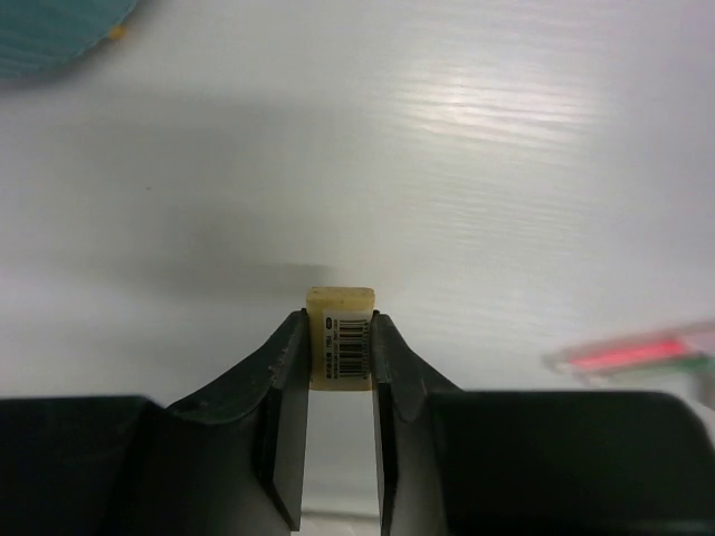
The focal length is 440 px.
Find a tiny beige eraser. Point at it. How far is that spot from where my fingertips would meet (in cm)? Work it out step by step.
Where the fingertips would meet: pixel (341, 323), depth ≈ 14.9 cm
Tiny beige eraser: pixel (339, 309), depth ≈ 13.7 cm
Forward = object depth − fingertip depth = 13.7 − 14.9 = -1.2 cm
Right of the fingertips ≈ 0.0 cm
Down from the fingertips ≈ -0.6 cm
Distance = √(forward² + right² + down²) = √((-1.2)² + 0.0² + (-0.6)²) = 1.3 cm
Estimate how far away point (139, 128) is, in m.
0.17
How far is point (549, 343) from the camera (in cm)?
20.0
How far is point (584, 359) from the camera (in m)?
0.20
